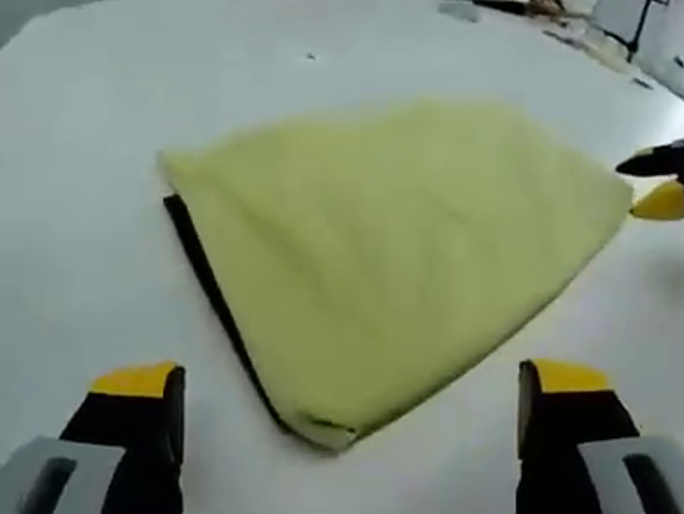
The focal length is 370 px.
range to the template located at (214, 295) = 17.6 cm
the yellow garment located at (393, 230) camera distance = 21.9 cm
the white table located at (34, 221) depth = 17.8 cm
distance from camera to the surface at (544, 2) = 119.1 cm
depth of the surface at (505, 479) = 13.3 cm
